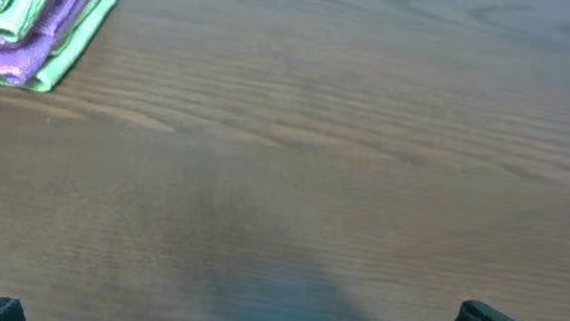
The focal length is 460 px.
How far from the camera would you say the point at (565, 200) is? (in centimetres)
34.0 centimetres

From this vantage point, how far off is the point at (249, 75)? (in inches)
14.4 inches

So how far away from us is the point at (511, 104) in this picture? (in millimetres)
410 millimetres

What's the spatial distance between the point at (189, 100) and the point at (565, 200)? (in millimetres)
273 millimetres

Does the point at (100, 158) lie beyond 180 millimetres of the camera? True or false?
true

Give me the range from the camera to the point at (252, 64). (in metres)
0.377 metres

